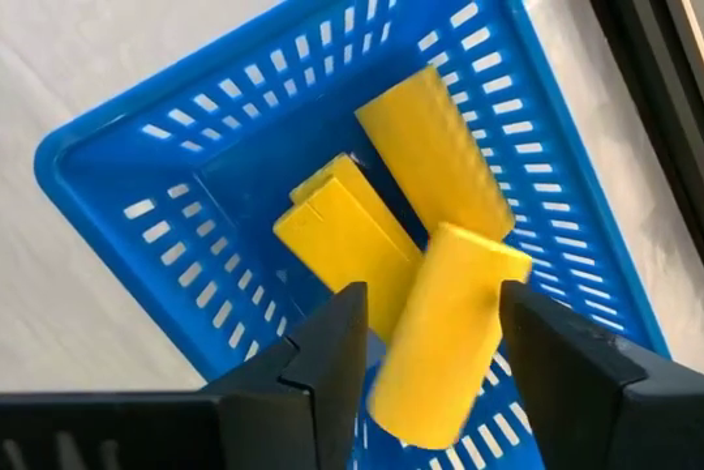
(1) Which way does the yellow bar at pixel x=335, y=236 slide in the picture if it's pulled away from the yellow block at pixel x=449, y=333, left or right?
Solution: left
(2) If a tool sweeps the yellow block at pixel x=449, y=333 rightward in the camera image, does the yellow block at pixel x=449, y=333 get closer to the yellow bar?
Solution: no
